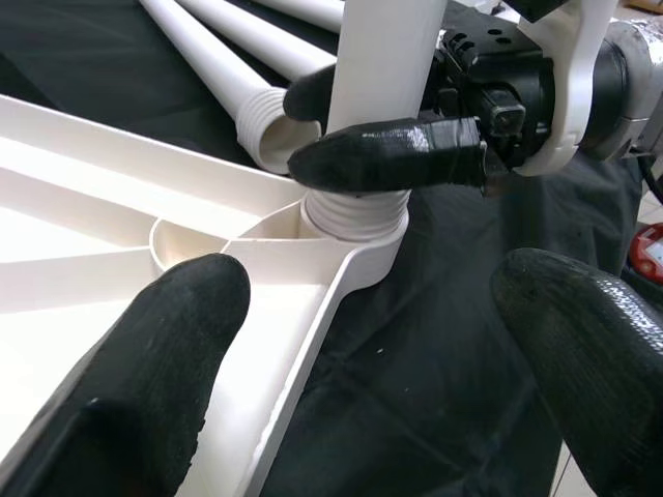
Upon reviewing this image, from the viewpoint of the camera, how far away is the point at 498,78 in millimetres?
153

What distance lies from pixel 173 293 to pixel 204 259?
17 mm

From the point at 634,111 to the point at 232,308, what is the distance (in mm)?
172

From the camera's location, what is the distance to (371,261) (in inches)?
8.15

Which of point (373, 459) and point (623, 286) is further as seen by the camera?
point (373, 459)

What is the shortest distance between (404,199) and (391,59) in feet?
0.222

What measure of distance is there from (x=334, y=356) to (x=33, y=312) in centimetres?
12.9

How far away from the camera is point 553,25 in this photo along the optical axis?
148 millimetres

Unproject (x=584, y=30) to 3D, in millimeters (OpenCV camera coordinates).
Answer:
(83, -72, 139)

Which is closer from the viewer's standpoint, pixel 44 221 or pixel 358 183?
pixel 358 183

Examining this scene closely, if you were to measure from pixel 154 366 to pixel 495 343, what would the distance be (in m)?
0.184

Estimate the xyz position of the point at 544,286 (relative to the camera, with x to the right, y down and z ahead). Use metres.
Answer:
(0.040, 0.007, 0.081)

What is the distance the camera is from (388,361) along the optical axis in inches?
7.73

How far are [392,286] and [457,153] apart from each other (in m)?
0.097

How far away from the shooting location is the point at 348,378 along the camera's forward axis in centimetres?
18.9

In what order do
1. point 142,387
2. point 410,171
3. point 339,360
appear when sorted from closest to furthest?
point 142,387 → point 410,171 → point 339,360

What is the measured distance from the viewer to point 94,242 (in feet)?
0.664

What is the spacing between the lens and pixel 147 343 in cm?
6.3

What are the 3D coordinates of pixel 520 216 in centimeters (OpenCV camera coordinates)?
(12.4, -2.0, 28.2)

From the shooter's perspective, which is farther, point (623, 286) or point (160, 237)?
point (160, 237)

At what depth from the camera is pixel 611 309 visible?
0.219ft

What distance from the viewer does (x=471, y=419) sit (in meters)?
0.180

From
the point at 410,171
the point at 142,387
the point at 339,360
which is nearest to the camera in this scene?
the point at 142,387
